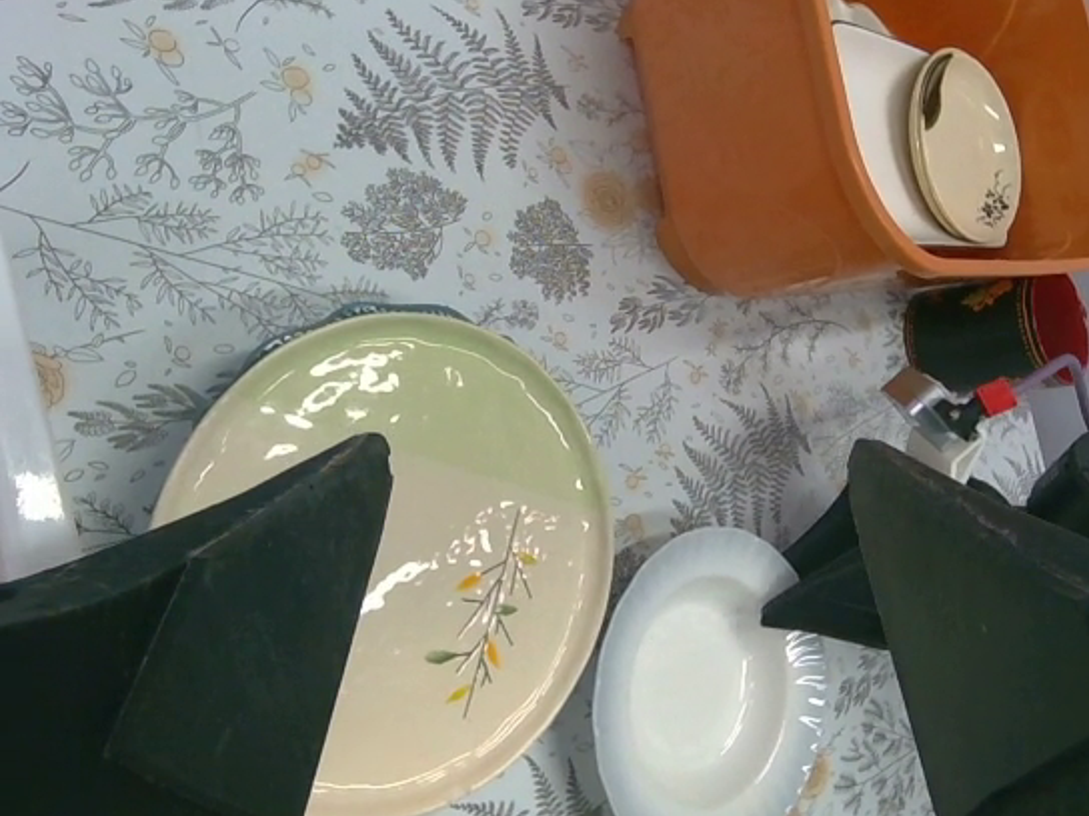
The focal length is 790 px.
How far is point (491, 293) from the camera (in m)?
0.433
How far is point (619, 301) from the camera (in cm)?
49.0
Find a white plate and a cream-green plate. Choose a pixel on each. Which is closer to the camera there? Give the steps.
White plate: at (709, 697), depth ≈ 48.3 cm
Cream-green plate: at (483, 611), depth ≈ 35.7 cm
Compare the depths: 35.7 < 48.3
Closer to the camera: cream-green plate
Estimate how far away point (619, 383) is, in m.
0.480
